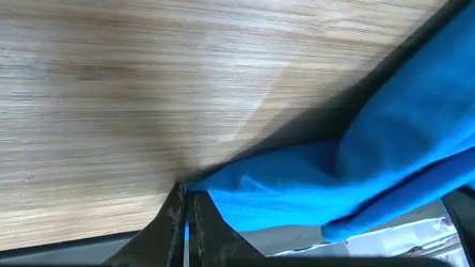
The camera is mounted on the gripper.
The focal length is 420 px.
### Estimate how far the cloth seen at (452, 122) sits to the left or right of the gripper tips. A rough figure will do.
right 7 cm

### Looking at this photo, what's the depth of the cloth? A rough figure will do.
about 11 cm

